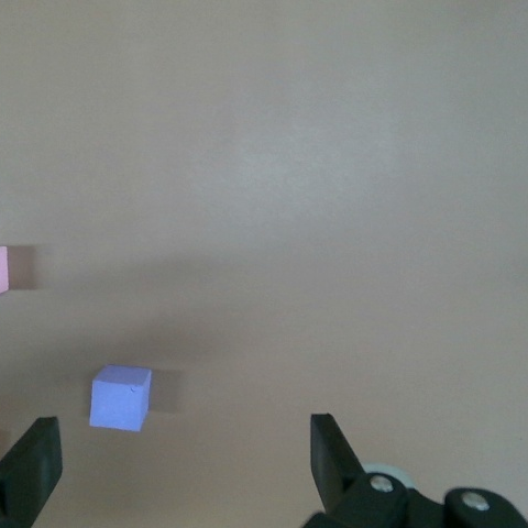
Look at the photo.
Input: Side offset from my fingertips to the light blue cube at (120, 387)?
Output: 10.0 cm left
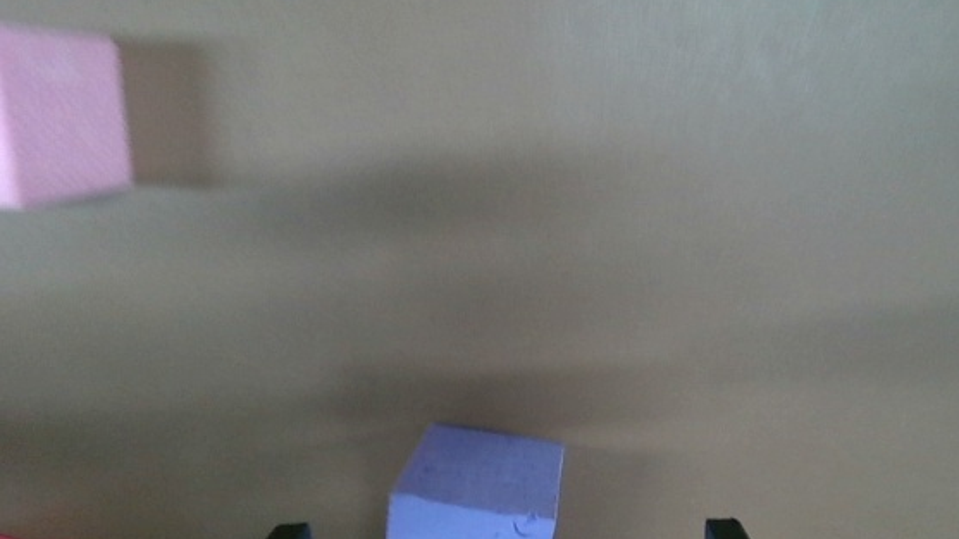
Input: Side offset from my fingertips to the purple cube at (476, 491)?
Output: 1.8 cm left
